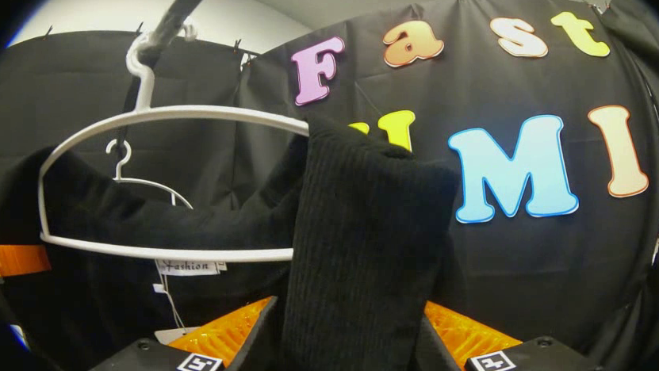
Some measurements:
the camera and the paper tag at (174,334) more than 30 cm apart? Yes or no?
No
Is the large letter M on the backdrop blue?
Yes, it is.
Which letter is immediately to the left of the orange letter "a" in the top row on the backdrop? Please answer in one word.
F
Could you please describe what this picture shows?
A black garment on a white hanger is seen between the orange fingers of a gripper, in front of a black backdrop decorated with colourful letters.
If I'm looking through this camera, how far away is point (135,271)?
13.9 cm
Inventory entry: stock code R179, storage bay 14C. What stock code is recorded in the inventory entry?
R179
